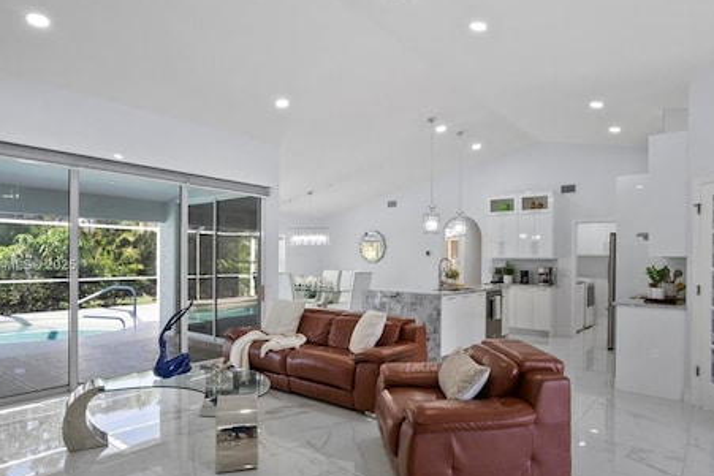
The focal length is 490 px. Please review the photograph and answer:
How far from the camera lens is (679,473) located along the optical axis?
287cm

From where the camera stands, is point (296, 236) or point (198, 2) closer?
point (198, 2)

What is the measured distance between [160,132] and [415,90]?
2.89m

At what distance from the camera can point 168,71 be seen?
470 cm

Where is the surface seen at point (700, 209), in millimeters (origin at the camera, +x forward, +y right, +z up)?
(4329, 3143, 255)

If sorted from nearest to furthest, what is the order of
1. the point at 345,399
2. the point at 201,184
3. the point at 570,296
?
the point at 345,399, the point at 201,184, the point at 570,296

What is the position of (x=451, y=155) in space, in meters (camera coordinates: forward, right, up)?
(8.80, 1.72, 1.46)

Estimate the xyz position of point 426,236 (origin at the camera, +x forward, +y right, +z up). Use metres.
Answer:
(10.18, 1.48, 0.01)

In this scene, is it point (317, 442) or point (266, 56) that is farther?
point (266, 56)

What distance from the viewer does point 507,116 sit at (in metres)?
6.60

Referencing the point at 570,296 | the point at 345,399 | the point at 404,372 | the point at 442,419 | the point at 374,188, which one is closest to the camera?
the point at 442,419

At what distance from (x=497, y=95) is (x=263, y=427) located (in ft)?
14.2

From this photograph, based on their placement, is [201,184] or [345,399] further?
[201,184]

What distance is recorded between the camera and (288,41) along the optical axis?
177 inches

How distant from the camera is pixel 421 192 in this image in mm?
10255

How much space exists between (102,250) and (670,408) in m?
5.73

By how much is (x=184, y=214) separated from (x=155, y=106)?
120cm

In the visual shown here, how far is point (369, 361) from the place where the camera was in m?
4.02

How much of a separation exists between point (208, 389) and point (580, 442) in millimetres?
2705

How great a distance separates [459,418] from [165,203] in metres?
4.57

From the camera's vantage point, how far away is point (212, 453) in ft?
10.7

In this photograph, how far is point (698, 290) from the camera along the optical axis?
4304 mm

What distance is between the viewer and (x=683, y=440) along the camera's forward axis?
341 centimetres
